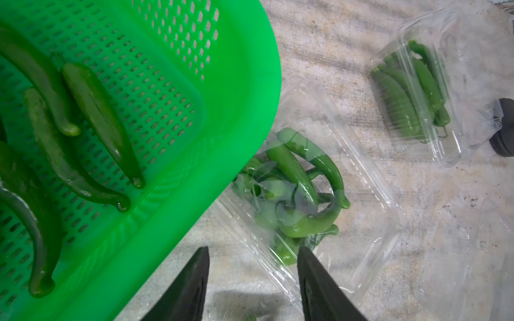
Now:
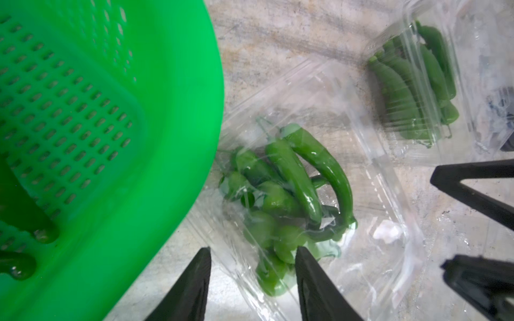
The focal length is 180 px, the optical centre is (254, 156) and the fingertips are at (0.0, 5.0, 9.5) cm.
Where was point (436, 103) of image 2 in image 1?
[429, 106]
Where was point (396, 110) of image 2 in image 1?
[395, 111]
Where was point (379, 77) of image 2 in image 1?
[381, 85]
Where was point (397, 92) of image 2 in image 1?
[396, 97]
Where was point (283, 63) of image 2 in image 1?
[303, 71]
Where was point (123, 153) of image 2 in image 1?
[187, 131]
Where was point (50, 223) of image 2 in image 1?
[141, 175]
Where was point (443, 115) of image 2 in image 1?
[438, 118]
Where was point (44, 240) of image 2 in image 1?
[138, 186]
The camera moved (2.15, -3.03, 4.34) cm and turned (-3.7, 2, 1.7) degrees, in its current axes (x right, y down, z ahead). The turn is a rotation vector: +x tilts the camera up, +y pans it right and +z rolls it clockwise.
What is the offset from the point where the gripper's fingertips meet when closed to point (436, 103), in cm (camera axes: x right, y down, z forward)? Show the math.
Same point in image 1: (429, 106)
Lens distortion: small
Without the rotation = (429, 106) rotated by (3.7, -2, -1.7) degrees = (419, 90)
Disparity in x = 419 - 436 = -17 px
Pixels from centre = 419 - 254 = 165 px
Depth = (focal length × move right - pixels from centre × move ahead) / disparity = (180 × 2.15 - 165 × 4.34) / (-17) = (387 - 716.1) / (-17) = -329.1 / (-17) = 19.4 cm
Right of the camera ≈ 19.6 cm
Down from the camera ≈ -5.4 cm
Offset = (right, down, depth) - fingertips = (19.6, -5.4, 19.4) - (0.0, 5.0, 9.5) = (19.6, -10.4, 9.9) cm
Between the fingers? no
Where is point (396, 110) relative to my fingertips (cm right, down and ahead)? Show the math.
Same point in image 1: (395, 111)
Lens distortion: small
Without the rotation = (395, 111) rotated by (3.7, -2, -1.7) degrees = (386, 96)
Disparity in y = 96 - 110 = -14 px
Pixels from centre = 96 - 156 = -60 px
Depth = (focal length × move down - pixels from centre × move ahead) / disparity = (180 × (-3.03) - (-60) × 4.34) / (-14) = (-545.4 - (-260.4)) / (-14) = -285 / (-14) = 20.4 cm
Right of the camera ≈ 16.1 cm
Down from the camera ≈ -4.9 cm
Offset = (right, down, depth) - fingertips = (16.1, -4.9, 20.4) - (0.0, 5.0, 9.5) = (16.1, -9.9, 10.9) cm
Between the fingers? no
